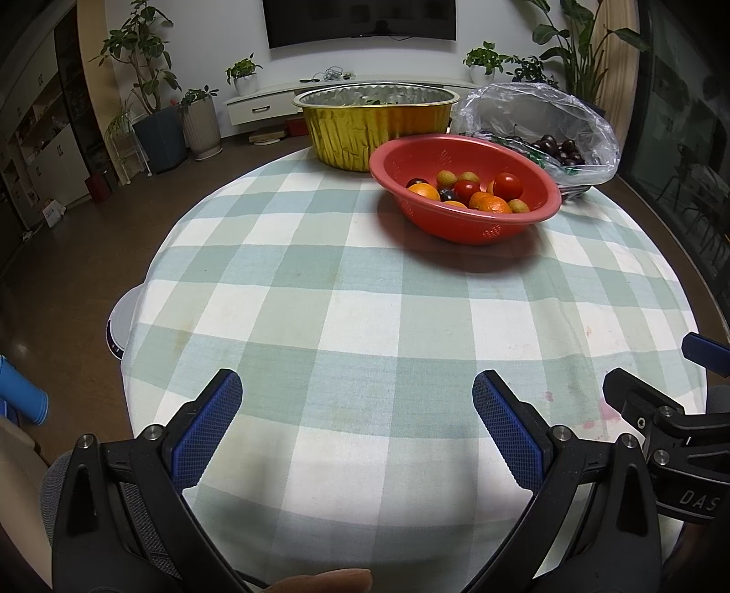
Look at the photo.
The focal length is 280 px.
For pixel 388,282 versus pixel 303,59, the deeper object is pixel 303,59.
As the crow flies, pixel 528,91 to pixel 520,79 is 179.3 centimeters.
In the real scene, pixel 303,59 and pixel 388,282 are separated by 219.0 centimeters, point to point.
